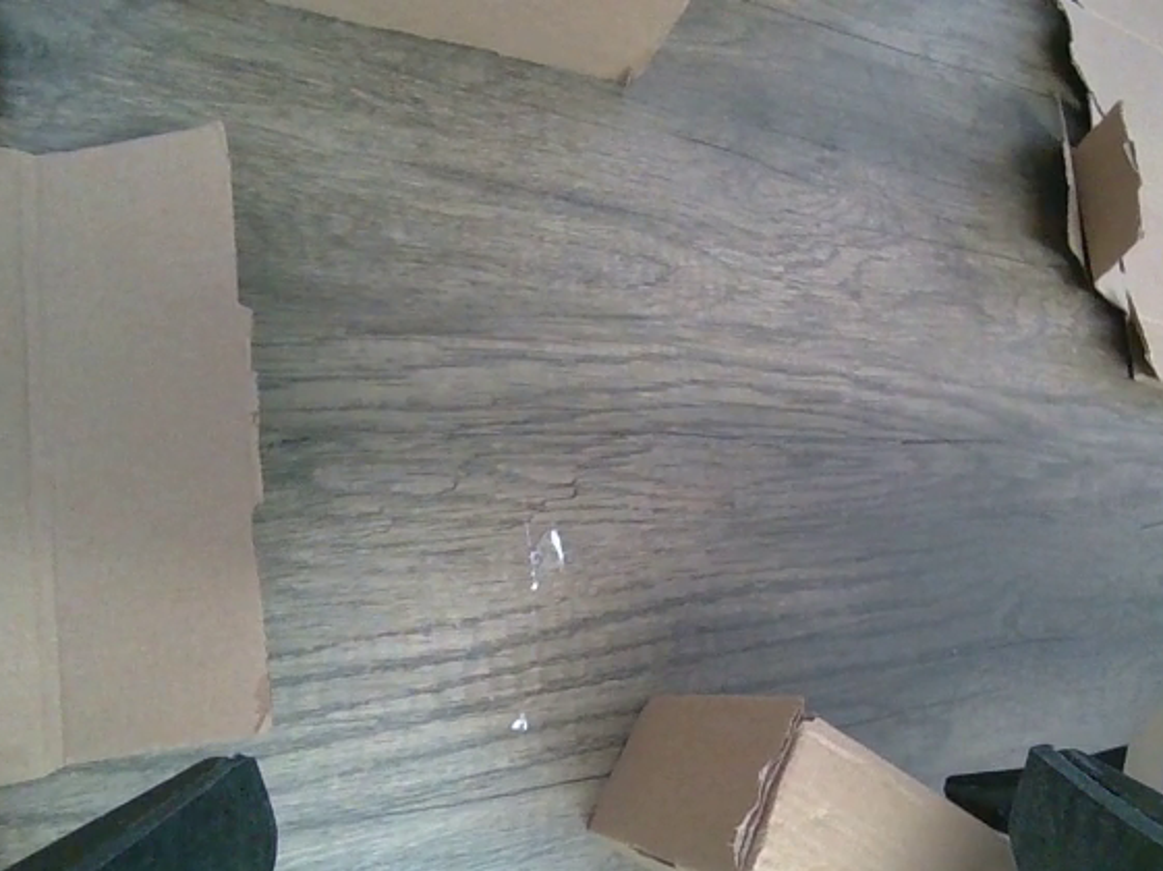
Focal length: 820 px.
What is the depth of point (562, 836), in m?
0.273
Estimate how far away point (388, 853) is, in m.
0.247
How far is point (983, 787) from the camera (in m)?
0.251
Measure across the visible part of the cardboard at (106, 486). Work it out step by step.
True size ≈ 17.5 cm
Endpoints: (90, 149), (119, 754)
Size in pixels = √((119 - 90)² + (754 - 149)²) = 606 px
